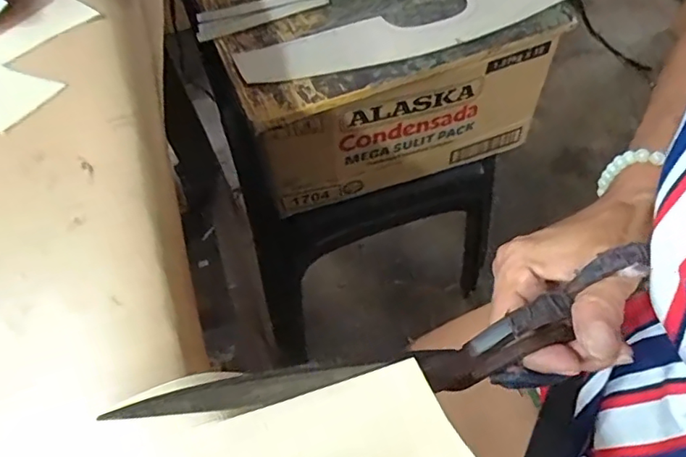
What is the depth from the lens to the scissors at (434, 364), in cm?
20.9
